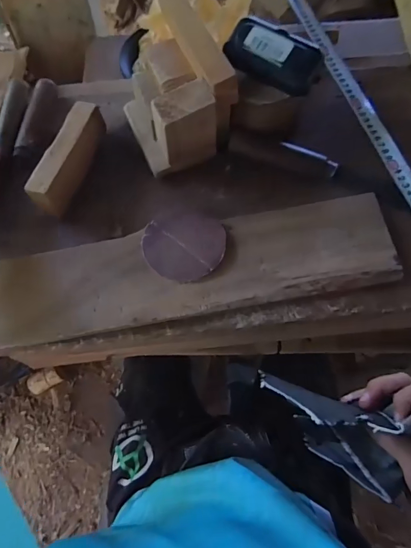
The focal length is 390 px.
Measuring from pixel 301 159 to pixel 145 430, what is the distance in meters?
0.410

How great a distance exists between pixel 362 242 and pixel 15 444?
1093mm

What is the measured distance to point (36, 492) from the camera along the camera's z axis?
3.389 ft

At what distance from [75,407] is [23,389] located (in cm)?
17.5

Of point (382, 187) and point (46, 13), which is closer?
point (382, 187)

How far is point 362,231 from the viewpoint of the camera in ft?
1.456

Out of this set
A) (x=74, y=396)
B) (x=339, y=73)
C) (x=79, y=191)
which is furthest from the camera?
(x=74, y=396)

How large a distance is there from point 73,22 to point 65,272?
52.7 cm

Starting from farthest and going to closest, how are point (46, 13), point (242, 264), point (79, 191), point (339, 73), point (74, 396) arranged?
1. point (74, 396)
2. point (46, 13)
3. point (339, 73)
4. point (79, 191)
5. point (242, 264)

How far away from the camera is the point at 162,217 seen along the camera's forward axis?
44.9 cm

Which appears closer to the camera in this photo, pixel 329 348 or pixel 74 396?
pixel 329 348

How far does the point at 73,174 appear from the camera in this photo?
0.454 meters

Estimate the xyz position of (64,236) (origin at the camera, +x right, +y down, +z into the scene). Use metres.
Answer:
(-0.168, -0.045, 0.452)

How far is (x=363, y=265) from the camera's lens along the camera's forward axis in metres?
0.431

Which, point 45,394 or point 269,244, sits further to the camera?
point 45,394

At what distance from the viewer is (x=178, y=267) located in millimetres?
425

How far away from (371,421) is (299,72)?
1.138ft

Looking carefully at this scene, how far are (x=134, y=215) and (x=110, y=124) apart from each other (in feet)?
0.453

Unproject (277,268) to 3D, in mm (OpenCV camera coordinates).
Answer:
(77, -6, 427)

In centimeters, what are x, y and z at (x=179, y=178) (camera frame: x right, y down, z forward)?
(-3.3, -12.0, 48.9)

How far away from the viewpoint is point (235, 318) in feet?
1.393

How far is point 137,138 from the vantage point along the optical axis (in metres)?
0.495

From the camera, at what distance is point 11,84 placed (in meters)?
0.499
